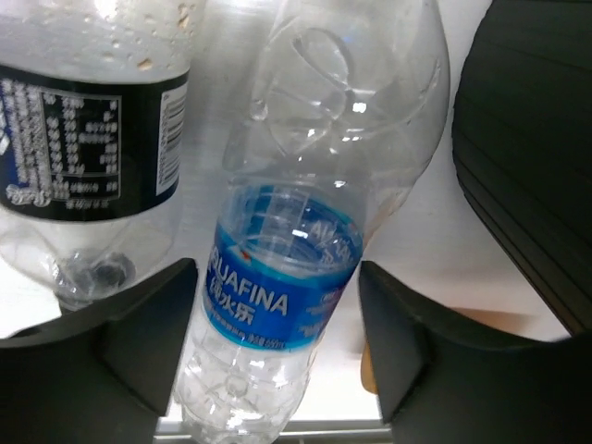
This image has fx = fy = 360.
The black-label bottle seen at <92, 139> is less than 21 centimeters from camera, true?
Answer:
yes
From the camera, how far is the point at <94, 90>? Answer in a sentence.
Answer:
Seen from the camera, the point at <94, 90> lies at a depth of 8.1 centimeters.
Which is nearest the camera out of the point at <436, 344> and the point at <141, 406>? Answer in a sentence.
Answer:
Depth-wise, of the point at <436, 344> and the point at <141, 406>, the nearer is the point at <436, 344>.
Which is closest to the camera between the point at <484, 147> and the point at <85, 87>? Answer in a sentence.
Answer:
Between the point at <484, 147> and the point at <85, 87>, the one that comes first in depth is the point at <85, 87>.
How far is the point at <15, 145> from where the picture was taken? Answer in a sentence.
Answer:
Looking through the camera, the point at <15, 145> is about 8.7 centimeters away.
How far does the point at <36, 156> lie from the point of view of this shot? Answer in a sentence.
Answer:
By my estimate, the point at <36, 156> is 8.8 centimeters from the camera.
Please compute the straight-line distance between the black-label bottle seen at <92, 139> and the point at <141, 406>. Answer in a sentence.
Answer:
The black-label bottle seen at <92, 139> and the point at <141, 406> sit about 6.8 centimeters from each other.
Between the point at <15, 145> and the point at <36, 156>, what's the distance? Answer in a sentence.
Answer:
The point at <36, 156> lies at a distance from the point at <15, 145> of about 0.5 centimeters.
